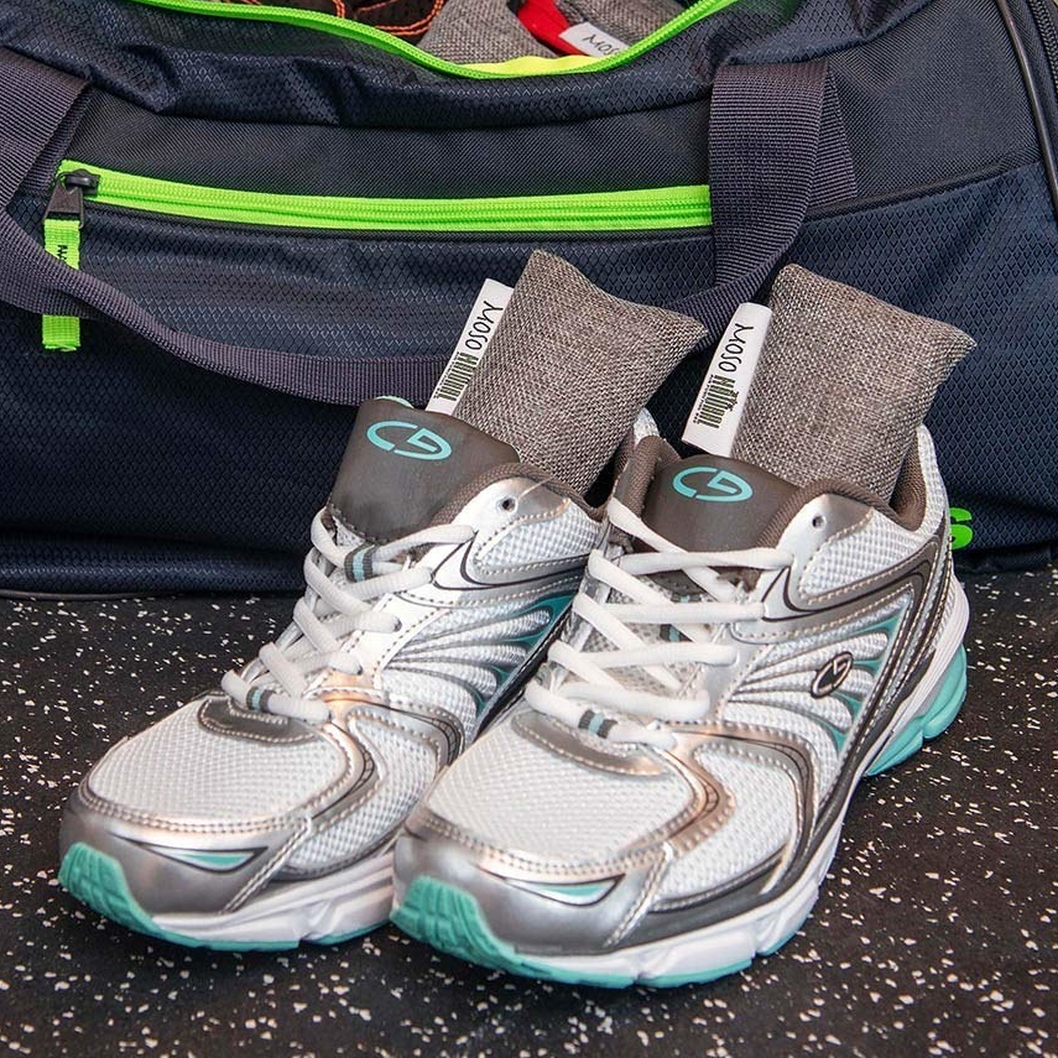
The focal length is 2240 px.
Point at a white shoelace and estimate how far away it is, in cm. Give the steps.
Position in the image: (641, 653)
Opposite edges: (572, 725), (752, 547)
Apparent span = √((752 − 572)² + (725 − 547)²) = 253 px
True span ≈ 9.0 cm
Distance from the camera = focal length × true span / apparent span = 2240 × 9.0 / 253 = 79.7 cm
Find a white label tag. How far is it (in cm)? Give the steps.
Position in the image: (728, 382)
Opposite edges: (703, 451), (756, 303)
Apparent span = √((756 − 703)² + (451 − 303)²) = 157 px
True span ≈ 6.4 cm
Distance from the camera = focal length × true span / apparent span = 2240 × 6.4 / 157 = 91.3 cm
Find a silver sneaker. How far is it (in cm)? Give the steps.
Position in the image: (696, 725)
Opposite edges: (483, 963), (933, 453)
Apparent span = √((933 − 483)² + (963 − 453)²) = 680 px
True span ≈ 23.9 cm
Distance from the camera = focal length × true span / apparent span = 2240 × 23.9 / 680 = 78.7 cm
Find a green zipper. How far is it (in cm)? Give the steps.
Position in the image: (395, 209)
Opposite edges: (58, 175), (707, 219)
Apparent span = √((707 − 58)² + (219 − 175)²) = 650 px
True span ≈ 27.9 cm
Distance from the camera = focal length × true span / apparent span = 2240 × 27.9 / 650 = 96.1 cm
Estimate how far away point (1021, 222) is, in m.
0.972
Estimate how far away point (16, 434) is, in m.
0.971
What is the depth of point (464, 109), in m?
0.963
